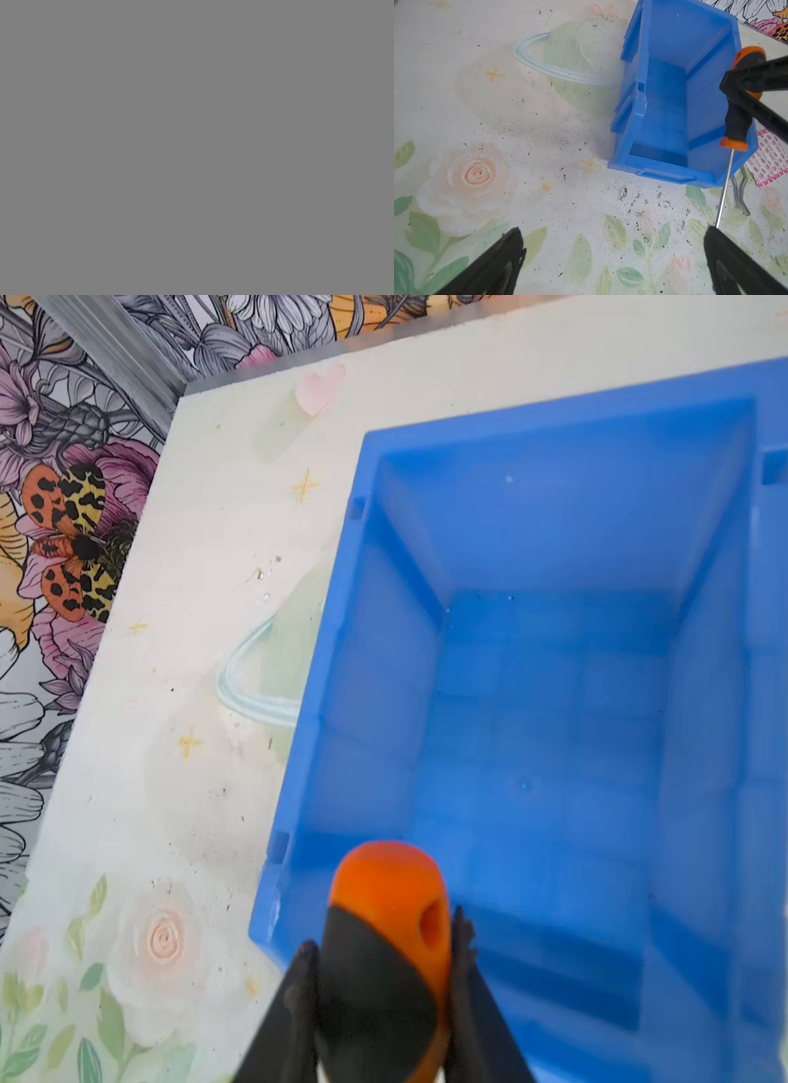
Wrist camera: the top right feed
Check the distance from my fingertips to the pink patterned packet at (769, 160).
Around 41.3 cm.

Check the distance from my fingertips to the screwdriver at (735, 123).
Around 14.0 cm.

